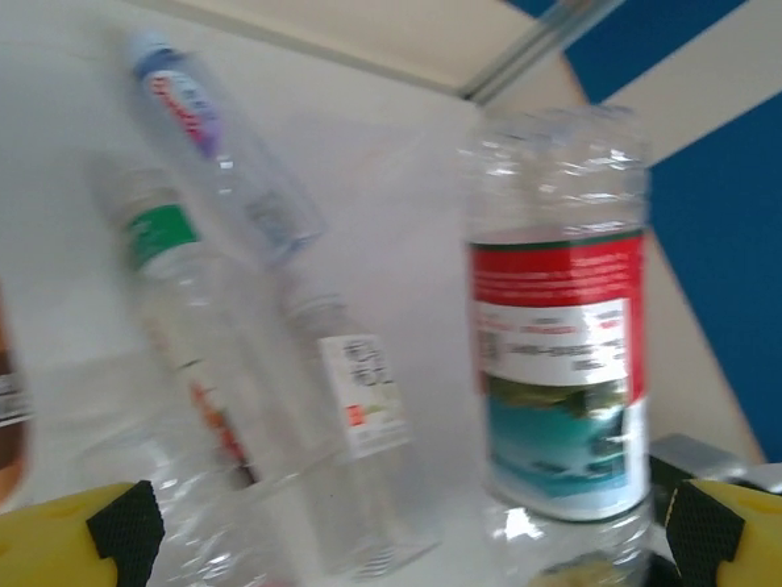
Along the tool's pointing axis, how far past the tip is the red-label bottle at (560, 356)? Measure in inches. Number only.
2.6
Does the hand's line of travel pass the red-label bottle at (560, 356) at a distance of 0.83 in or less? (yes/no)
No
